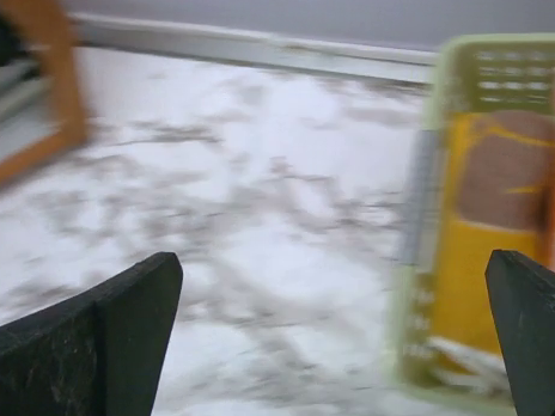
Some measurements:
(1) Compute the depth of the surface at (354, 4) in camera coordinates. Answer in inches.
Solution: 15.4
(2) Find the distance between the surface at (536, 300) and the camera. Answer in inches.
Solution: 4.1
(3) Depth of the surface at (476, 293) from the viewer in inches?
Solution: 10.0
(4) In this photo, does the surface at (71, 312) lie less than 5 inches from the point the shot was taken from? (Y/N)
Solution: Y
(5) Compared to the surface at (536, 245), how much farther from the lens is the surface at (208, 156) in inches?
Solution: 7.8
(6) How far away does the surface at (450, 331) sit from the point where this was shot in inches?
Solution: 9.9
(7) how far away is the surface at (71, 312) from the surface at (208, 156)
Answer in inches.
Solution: 14.0
